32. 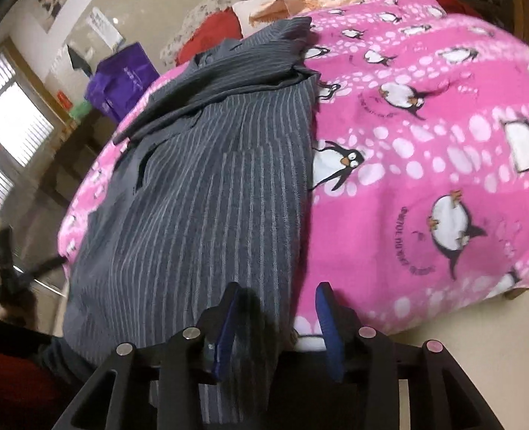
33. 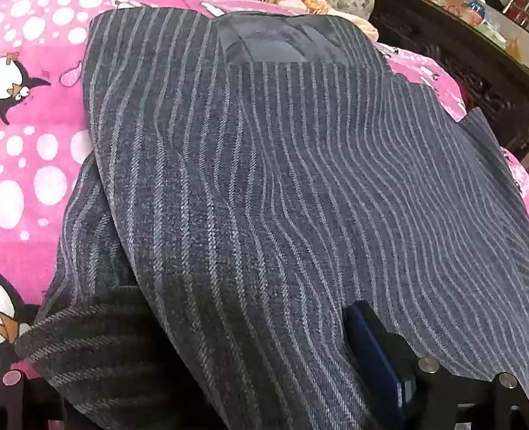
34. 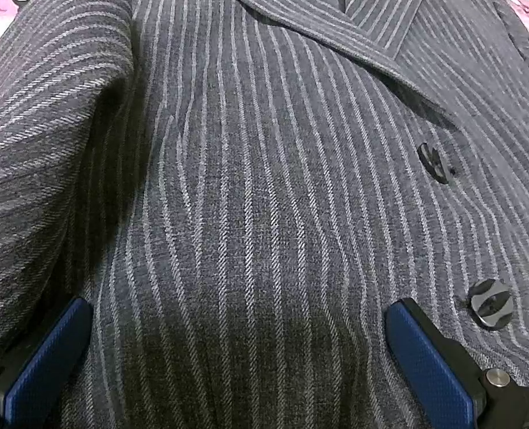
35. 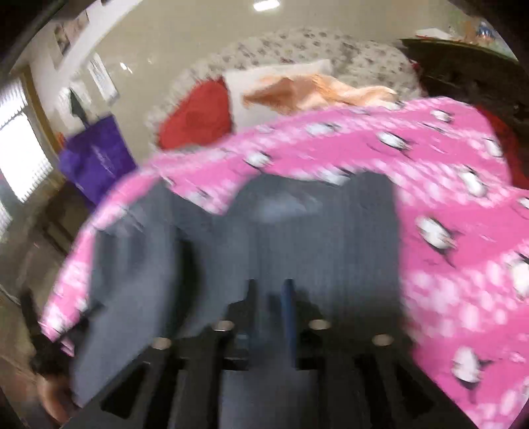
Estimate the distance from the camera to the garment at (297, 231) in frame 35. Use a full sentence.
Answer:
Along the camera's viewing axis, the garment at (297, 231) in frame 35 is 14.0 cm out.
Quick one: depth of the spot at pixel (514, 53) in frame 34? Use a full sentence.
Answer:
The spot at pixel (514, 53) in frame 34 is at a depth of 22.5 cm.
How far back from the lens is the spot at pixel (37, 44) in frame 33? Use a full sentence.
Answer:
From the lens, the spot at pixel (37, 44) in frame 33 is about 13.2 cm away.
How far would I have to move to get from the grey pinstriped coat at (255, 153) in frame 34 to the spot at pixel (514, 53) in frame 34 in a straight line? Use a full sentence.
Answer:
The distance separating the grey pinstriped coat at (255, 153) in frame 34 and the spot at pixel (514, 53) in frame 34 is roughly 26.4 cm.
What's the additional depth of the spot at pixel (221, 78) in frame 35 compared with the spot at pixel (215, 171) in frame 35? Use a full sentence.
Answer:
Depth-wise, the spot at pixel (221, 78) in frame 35 exceeds the spot at pixel (215, 171) in frame 35 by 33.5 cm.
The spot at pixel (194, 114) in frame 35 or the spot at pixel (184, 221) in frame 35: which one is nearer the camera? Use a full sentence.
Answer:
Between the spot at pixel (184, 221) in frame 35 and the spot at pixel (194, 114) in frame 35, the nearer to the camera turns out to be the spot at pixel (184, 221) in frame 35.
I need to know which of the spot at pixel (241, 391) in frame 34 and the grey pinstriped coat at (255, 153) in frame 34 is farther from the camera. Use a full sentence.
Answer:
Of the pair the spot at pixel (241, 391) in frame 34 and the grey pinstriped coat at (255, 153) in frame 34, the one farther out is the grey pinstriped coat at (255, 153) in frame 34.
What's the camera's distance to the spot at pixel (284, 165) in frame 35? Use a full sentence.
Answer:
The estimated depth of the spot at pixel (284, 165) in frame 35 from the camera is 25.0 cm.
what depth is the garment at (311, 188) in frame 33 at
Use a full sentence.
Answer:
Relative to the camera, the garment at (311, 188) in frame 33 sits at a depth of 14.2 cm.
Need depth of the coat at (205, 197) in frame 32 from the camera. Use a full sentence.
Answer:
The distance between the camera and the coat at (205, 197) in frame 32 comes out to 17.1 cm.
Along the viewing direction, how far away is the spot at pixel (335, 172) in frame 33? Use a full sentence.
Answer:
The camera is separated from the spot at pixel (335, 172) in frame 33 by 15.7 cm.
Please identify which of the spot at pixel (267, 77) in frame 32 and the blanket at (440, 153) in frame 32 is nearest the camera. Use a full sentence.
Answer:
Checking the spot at pixel (267, 77) in frame 32 against the blanket at (440, 153) in frame 32, the one with less depth is the blanket at (440, 153) in frame 32.
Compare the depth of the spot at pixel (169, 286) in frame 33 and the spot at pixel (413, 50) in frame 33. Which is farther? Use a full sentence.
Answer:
Of the spot at pixel (169, 286) in frame 33 and the spot at pixel (413, 50) in frame 33, the more remote from the camera is the spot at pixel (413, 50) in frame 33.
